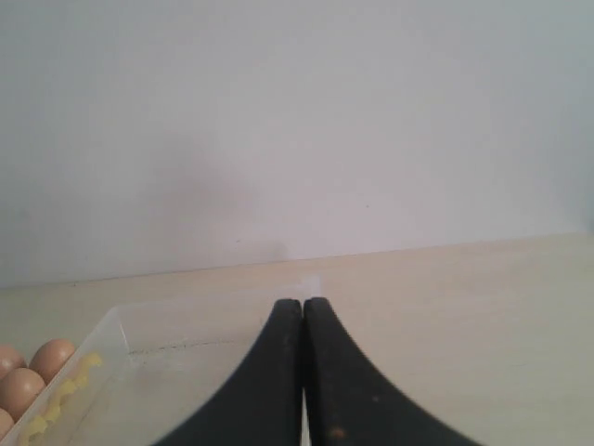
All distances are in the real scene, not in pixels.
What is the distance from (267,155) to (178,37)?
0.194 m

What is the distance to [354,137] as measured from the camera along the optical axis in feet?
2.115

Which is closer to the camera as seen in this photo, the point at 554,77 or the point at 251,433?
the point at 251,433

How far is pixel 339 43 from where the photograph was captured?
0.597 m

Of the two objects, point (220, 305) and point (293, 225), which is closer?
point (220, 305)

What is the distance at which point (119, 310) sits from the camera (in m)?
0.508

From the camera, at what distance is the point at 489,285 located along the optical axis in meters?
0.594

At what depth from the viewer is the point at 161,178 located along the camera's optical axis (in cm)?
67.8

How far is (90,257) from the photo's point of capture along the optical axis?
73.8 cm

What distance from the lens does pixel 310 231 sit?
0.705 metres

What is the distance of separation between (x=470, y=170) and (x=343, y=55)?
0.801 feet

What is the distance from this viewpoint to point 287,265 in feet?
2.341

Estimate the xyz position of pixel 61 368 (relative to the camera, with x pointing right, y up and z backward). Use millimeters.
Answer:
(-214, -149, -423)

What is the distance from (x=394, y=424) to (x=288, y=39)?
23.10 inches

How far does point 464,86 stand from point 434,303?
288mm

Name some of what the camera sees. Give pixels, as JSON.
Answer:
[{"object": "clear box", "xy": [109, 337]}]

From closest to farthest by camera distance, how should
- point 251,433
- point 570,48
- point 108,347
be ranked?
point 251,433
point 108,347
point 570,48

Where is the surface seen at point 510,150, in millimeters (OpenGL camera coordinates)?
(302, 76, -646)
